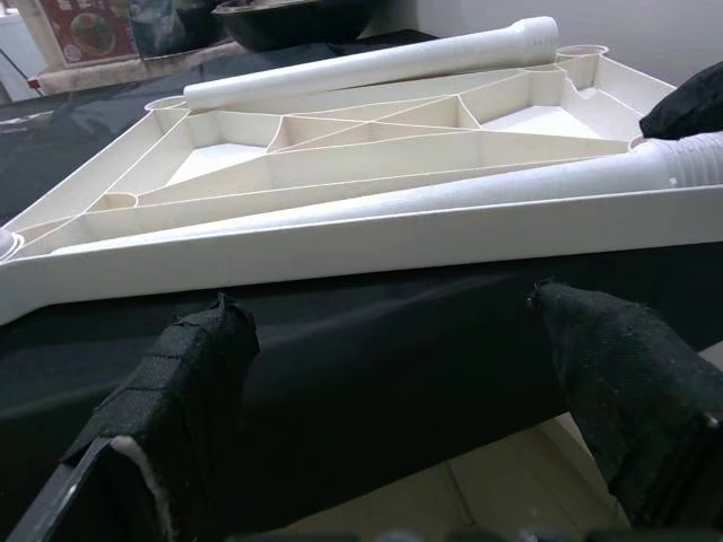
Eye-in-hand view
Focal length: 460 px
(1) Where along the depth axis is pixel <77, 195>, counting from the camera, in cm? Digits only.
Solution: 35.3
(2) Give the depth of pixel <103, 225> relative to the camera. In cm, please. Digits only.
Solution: 30.3
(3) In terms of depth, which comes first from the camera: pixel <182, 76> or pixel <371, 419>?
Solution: pixel <371, 419>
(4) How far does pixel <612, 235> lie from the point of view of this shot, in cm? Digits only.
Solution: 24.1
